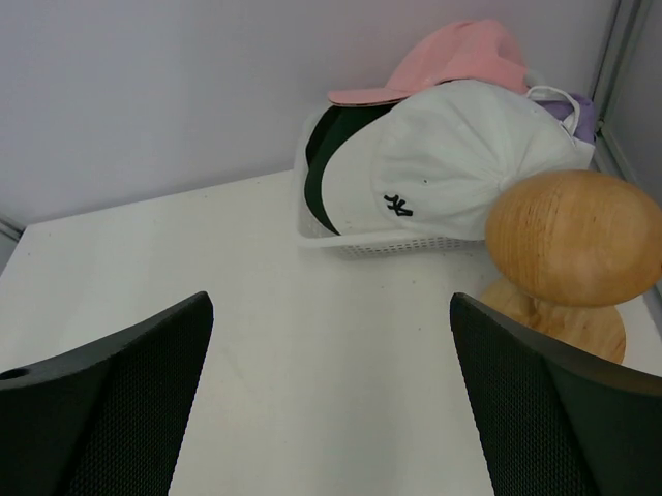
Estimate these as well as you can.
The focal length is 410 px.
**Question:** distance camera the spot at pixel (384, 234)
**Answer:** It's roughly 18.9in from the lens.

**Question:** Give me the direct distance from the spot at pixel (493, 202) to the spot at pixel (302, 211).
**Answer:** That's roughly 10.5in.

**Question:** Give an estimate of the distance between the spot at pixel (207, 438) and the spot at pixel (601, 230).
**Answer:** It comes to 19.5in.

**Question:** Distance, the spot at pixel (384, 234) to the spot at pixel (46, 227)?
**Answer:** approx 31.4in

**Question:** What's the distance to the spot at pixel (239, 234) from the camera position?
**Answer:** Around 27.1in.

